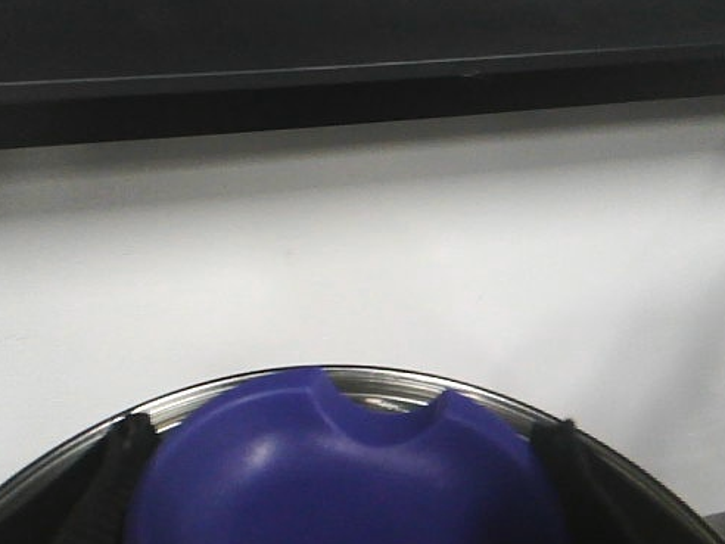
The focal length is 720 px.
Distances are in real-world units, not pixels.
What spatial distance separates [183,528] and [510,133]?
0.31m

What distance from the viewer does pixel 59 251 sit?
32.3 cm

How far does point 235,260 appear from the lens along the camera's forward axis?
13.73 inches

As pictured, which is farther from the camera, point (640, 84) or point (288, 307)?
point (288, 307)

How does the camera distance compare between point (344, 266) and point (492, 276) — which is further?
point (492, 276)

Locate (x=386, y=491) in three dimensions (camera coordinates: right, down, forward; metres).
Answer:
(0.003, 0.030, 0.099)

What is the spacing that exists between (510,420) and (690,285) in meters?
0.28

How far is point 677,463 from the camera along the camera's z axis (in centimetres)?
48.3

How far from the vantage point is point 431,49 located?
0.898 feet

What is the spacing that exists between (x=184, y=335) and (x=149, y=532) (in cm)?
27.4

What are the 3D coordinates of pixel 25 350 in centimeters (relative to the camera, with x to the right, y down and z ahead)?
(-15.6, 3.6, 33.5)

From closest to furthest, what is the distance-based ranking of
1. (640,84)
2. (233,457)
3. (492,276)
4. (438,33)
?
(233,457) < (438,33) < (640,84) < (492,276)

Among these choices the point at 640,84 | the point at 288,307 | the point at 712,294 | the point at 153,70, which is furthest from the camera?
the point at 712,294

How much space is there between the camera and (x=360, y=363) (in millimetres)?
391

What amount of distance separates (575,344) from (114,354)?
10.03 inches

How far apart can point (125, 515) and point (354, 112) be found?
20.1 centimetres

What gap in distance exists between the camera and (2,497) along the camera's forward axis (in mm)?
146

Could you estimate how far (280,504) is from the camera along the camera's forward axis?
9.7 centimetres

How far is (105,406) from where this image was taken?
0.36 meters

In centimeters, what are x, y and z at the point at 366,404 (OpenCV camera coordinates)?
(0.1, 3.2, 17.6)

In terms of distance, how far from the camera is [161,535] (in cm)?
8.9

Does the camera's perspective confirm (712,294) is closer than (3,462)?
No

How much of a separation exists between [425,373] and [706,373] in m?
0.19
